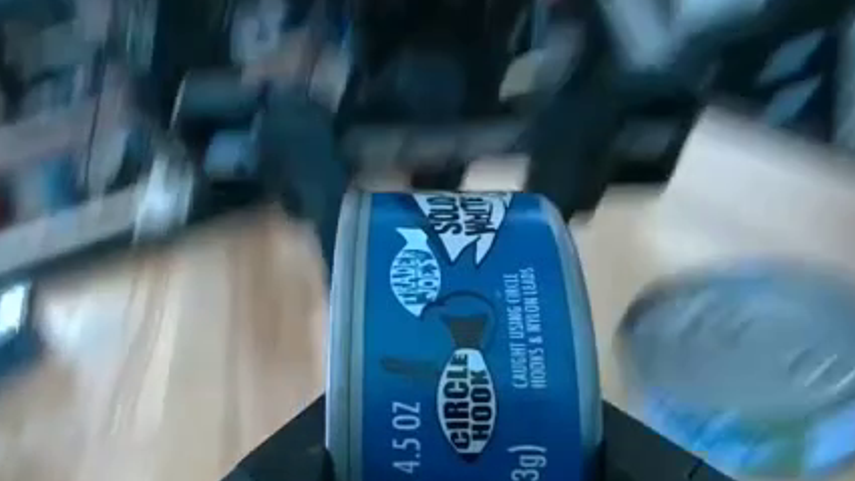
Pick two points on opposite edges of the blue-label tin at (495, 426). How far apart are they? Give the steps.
Actual size ≈ 3.3 cm
Edges: (328, 426), (600, 426)
Apparent size = 600 − 328 = 272 px
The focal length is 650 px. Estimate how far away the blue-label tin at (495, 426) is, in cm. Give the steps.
Depth = focal length × actual size / apparent size = 650 × 3.3 / 272 = 7.9 cm
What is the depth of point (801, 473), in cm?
20.7
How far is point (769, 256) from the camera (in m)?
0.324
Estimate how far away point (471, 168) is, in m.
0.241
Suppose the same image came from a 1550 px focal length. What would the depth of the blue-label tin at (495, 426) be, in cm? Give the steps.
Depth = focal length × actual size / apparent size = 1550 × 3.3 / 272 = 18.8 cm
